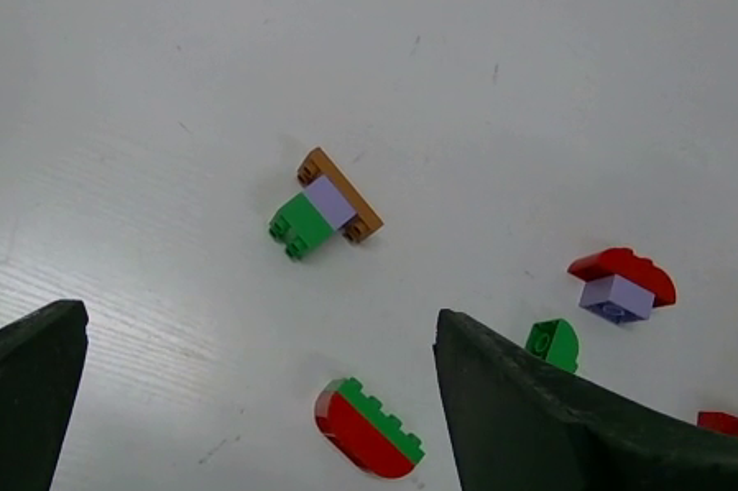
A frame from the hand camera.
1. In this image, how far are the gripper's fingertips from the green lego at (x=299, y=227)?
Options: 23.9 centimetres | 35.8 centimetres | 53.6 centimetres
23.9 centimetres
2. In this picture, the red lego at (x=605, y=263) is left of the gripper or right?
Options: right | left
right
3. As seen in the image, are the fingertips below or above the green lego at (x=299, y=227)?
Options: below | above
below
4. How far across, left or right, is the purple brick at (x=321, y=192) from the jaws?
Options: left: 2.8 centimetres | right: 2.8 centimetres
right: 2.8 centimetres
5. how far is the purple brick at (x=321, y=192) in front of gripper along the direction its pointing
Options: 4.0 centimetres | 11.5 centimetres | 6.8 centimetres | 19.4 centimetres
19.4 centimetres
